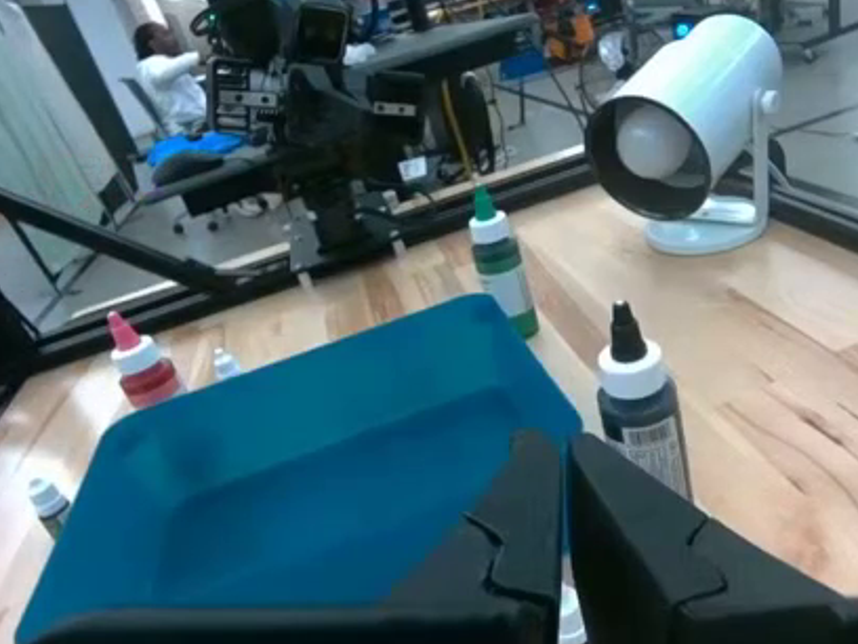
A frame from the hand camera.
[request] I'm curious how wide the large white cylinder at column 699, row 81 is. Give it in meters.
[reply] 0.097 m
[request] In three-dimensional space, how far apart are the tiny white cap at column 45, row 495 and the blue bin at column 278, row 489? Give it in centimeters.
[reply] 14.7 cm
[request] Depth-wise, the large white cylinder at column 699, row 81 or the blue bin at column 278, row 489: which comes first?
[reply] the blue bin
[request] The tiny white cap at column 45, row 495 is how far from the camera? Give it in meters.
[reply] 0.428 m
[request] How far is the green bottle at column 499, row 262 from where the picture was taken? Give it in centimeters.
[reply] 48.9 cm
